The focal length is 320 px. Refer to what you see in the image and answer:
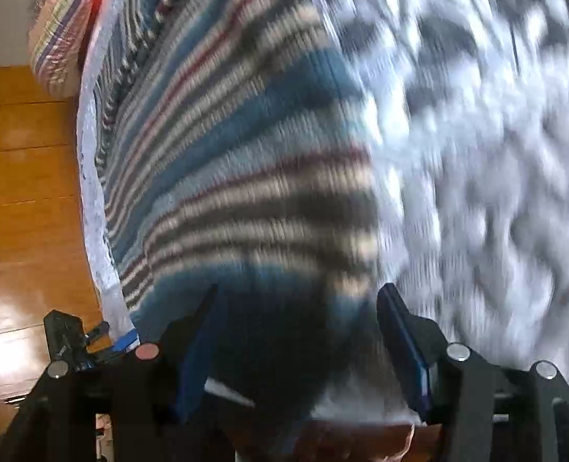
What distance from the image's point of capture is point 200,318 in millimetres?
99

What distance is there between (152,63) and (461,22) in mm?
305

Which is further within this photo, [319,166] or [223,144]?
[223,144]

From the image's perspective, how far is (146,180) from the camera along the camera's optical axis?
0.322 metres

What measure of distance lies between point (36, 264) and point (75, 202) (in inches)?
18.81

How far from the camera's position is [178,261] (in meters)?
0.267

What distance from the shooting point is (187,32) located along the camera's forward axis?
22.2 centimetres

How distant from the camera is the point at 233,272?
204 millimetres

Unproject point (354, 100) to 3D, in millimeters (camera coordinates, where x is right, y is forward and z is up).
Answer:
(31, 133, 58)

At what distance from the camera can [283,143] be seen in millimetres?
161

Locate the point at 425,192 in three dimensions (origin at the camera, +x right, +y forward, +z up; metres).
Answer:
(0.052, 0.109, 0.014)

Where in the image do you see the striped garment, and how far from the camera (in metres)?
(244,162), 0.188 metres

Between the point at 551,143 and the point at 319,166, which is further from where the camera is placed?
the point at 319,166

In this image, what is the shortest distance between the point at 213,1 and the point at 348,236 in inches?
7.58

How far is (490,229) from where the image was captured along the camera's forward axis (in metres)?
0.088

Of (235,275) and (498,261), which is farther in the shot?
(235,275)

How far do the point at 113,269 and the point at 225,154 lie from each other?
0.530m

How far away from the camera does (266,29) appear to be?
0.499 ft
